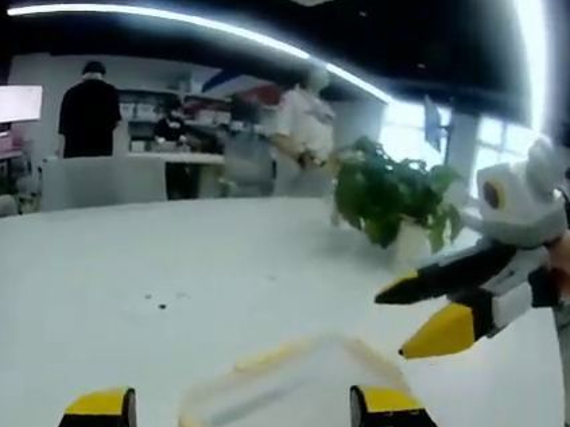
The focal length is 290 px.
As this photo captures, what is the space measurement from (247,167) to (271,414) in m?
2.12

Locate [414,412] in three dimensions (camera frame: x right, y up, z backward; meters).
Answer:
(0.047, -0.064, -0.072)

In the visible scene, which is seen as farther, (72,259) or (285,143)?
(285,143)

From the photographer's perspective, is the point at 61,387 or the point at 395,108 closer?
the point at 61,387

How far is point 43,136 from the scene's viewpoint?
3073 millimetres

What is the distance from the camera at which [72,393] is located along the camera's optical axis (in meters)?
0.17

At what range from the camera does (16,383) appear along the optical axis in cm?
14.9

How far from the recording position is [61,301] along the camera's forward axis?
30.1 centimetres

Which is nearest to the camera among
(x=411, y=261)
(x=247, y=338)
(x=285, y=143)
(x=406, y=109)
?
(x=247, y=338)

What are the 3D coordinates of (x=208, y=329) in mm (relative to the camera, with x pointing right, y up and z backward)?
(-95, -145, -329)

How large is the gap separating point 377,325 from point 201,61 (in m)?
5.19

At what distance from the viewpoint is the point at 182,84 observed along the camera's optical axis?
14.735ft

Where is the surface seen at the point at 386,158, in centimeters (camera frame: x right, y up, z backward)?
(25.5, 14.3, -68.2)

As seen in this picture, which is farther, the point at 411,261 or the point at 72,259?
the point at 411,261

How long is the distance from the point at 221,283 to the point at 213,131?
15.684 feet

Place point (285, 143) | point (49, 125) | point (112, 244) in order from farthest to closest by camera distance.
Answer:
point (49, 125)
point (285, 143)
point (112, 244)

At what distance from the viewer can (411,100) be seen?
4.90 m

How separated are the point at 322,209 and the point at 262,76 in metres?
4.75

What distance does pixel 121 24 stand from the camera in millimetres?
3109

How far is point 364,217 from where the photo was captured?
70.2cm

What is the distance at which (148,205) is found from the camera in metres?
0.86

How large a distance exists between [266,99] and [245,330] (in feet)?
18.66

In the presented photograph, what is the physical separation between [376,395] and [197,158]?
3.22 m
